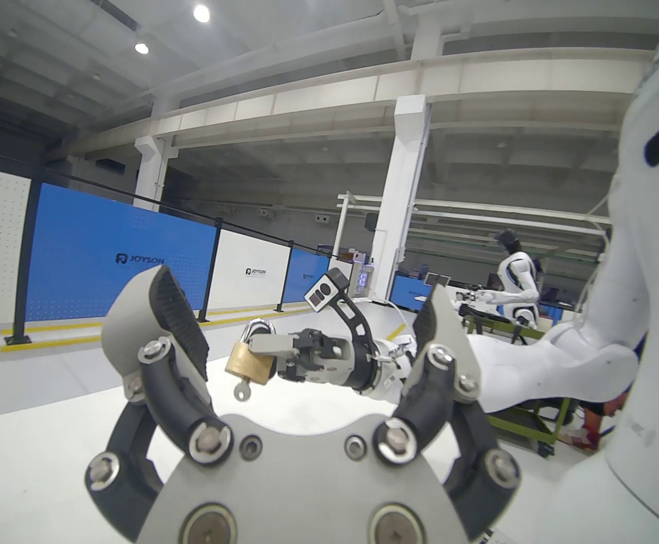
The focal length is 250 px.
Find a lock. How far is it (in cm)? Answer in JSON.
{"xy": [245, 365], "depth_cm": 25.7}
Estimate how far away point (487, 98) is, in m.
5.599
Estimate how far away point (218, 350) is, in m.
2.056
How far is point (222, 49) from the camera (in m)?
7.559
